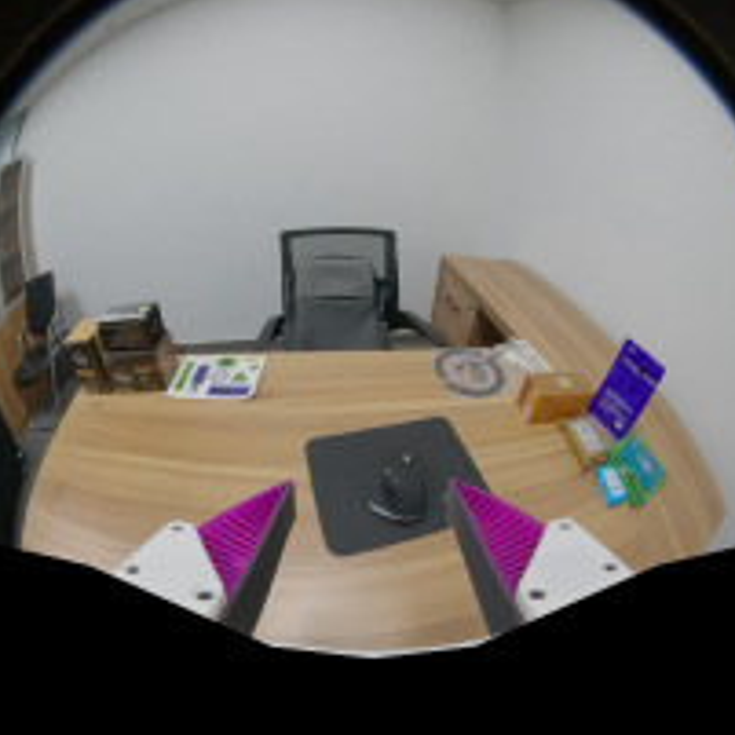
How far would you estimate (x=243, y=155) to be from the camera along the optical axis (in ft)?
4.14

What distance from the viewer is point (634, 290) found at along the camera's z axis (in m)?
0.79

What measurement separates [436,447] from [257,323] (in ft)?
5.24

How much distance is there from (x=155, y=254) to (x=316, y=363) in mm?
1521

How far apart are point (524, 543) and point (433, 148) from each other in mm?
1773

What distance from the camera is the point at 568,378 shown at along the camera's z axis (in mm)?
561

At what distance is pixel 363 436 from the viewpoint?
20.45 inches

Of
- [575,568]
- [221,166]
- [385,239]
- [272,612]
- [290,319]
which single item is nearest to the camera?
[575,568]

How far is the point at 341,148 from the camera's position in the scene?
1323 mm

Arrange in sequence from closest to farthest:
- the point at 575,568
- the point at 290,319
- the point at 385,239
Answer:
the point at 575,568 < the point at 290,319 < the point at 385,239

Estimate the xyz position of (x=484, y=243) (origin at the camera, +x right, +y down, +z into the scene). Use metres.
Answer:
(0.688, -0.736, 1.705)

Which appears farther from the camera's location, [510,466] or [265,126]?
[265,126]

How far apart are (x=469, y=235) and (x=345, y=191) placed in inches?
29.39

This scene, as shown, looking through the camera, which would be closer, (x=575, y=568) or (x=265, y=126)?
(x=575, y=568)

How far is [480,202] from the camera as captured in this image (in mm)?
1560

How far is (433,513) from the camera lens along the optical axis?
0.41 metres

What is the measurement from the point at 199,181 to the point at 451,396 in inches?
63.93

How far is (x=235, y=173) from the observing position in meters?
1.31

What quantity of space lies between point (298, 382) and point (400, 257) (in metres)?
1.31

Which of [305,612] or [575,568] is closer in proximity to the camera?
[575,568]

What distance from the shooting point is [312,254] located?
1074 millimetres

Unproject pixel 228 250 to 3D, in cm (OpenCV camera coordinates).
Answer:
(-76.6, -64.2, 156.1)

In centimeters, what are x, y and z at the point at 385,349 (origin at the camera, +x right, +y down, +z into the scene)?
(5.9, -6.0, 103.7)
